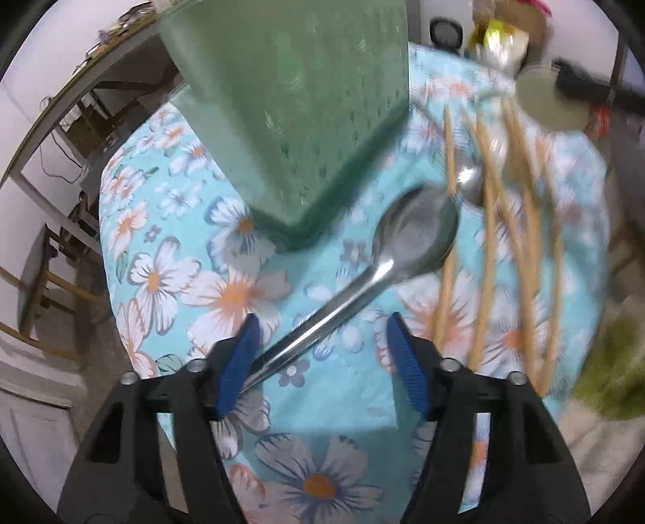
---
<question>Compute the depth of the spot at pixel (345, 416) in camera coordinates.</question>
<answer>11 cm</answer>
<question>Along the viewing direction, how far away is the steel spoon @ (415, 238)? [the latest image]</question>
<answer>14 cm</answer>
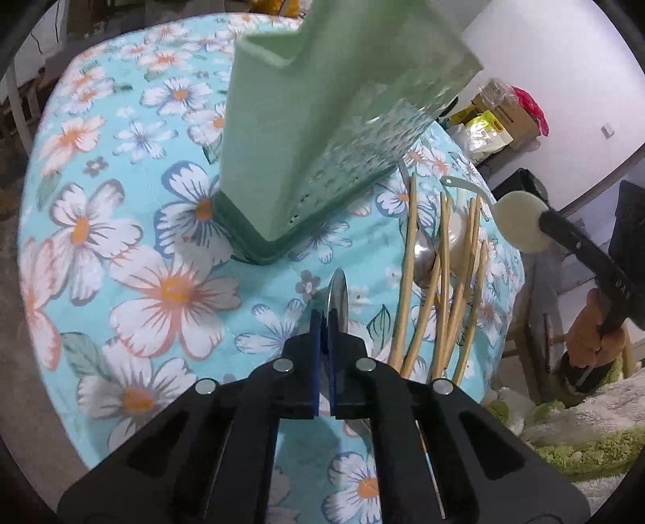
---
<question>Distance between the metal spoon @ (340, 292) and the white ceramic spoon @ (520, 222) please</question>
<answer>16 cm</answer>
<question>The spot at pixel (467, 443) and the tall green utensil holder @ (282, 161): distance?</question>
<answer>10 cm</answer>
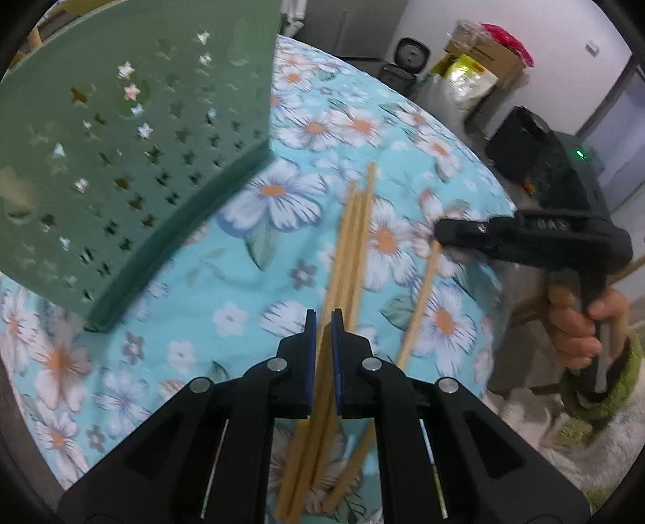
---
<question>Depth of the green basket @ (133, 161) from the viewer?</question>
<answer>8 cm</answer>
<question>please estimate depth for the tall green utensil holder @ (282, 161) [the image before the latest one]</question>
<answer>8 cm</answer>
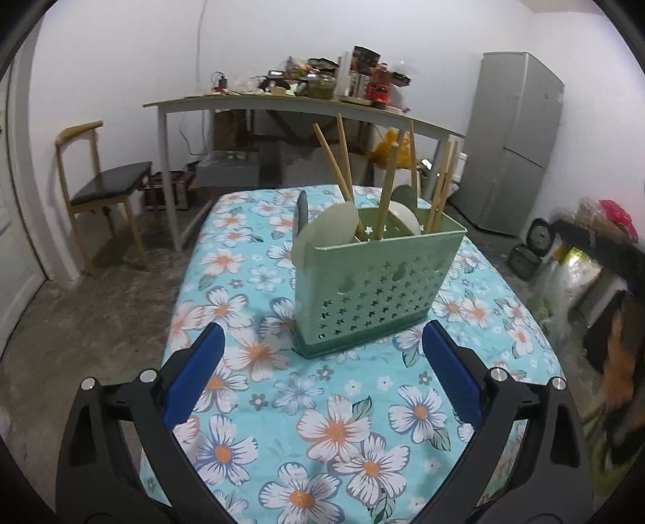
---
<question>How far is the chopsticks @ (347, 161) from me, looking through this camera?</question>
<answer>23 cm</answer>
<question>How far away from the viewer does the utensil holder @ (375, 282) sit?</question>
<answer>23 cm</answer>
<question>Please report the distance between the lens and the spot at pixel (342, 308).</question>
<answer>23 cm</answer>
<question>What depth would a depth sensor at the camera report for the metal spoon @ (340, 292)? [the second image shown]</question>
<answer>13 cm</answer>
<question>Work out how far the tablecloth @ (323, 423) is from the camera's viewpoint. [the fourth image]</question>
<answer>19 cm</answer>
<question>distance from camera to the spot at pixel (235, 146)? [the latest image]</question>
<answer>142 cm</answer>
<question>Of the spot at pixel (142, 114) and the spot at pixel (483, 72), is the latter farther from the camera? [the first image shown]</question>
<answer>no</answer>
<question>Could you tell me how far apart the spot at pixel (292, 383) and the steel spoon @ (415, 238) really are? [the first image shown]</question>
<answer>11 cm</answer>
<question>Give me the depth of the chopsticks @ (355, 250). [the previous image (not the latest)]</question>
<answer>16 cm</answer>
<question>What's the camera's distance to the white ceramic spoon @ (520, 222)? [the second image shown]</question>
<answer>15 cm</answer>
